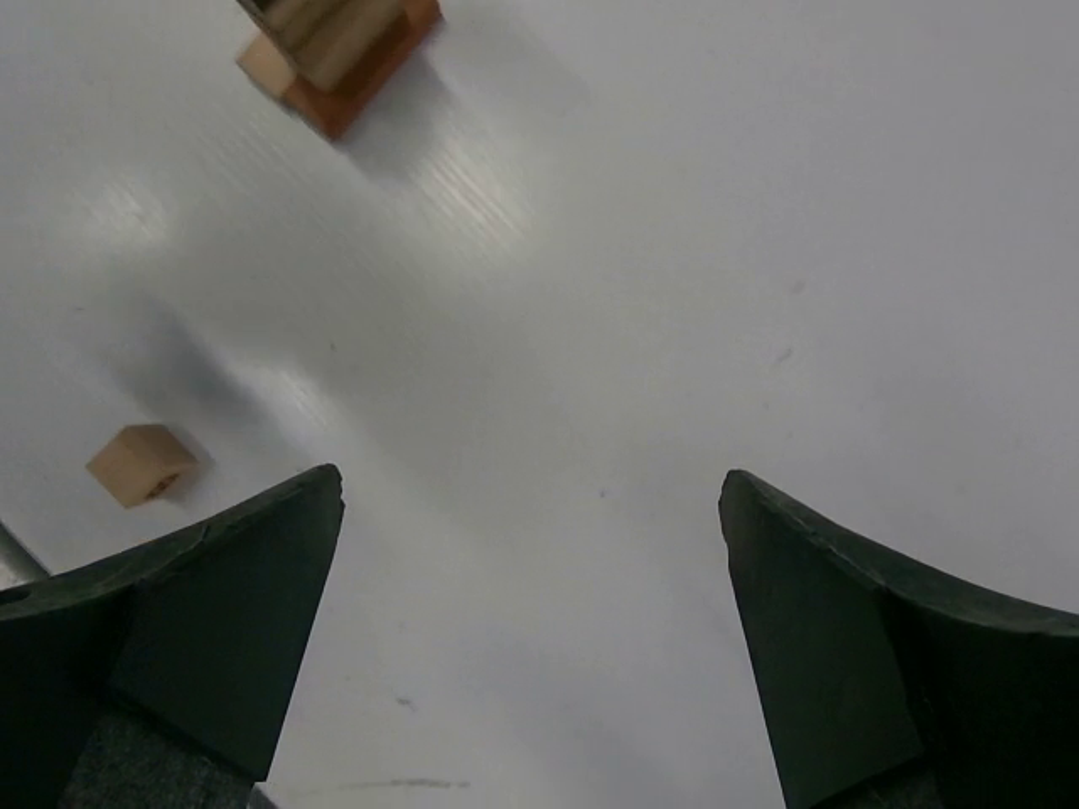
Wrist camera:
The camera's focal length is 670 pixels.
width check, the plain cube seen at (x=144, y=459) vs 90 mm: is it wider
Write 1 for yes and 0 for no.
0

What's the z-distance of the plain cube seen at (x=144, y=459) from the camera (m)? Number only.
0.325

